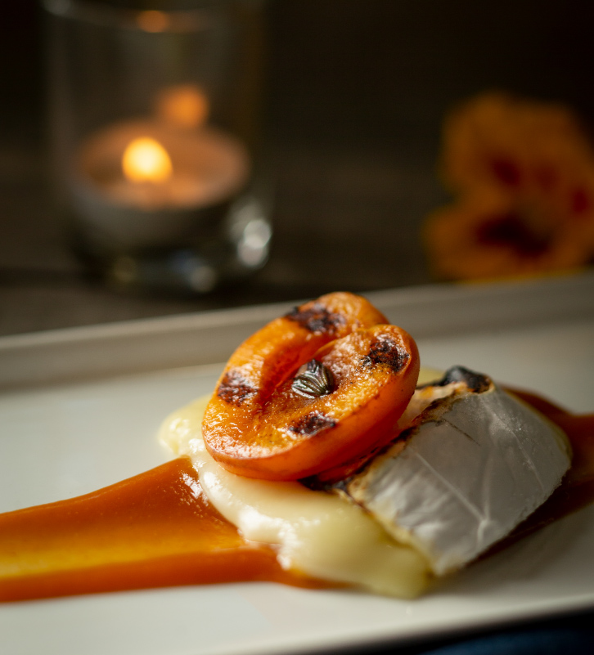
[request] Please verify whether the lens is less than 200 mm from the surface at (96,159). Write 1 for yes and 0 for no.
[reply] 0
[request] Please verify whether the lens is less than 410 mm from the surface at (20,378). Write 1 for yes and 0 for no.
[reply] 1
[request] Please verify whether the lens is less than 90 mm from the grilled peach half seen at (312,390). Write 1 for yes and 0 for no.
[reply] 0
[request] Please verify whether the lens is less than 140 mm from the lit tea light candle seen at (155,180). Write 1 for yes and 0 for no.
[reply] 0
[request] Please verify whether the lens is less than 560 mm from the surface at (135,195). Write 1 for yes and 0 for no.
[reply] 1
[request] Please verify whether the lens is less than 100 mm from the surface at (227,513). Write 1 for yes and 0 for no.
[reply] 0
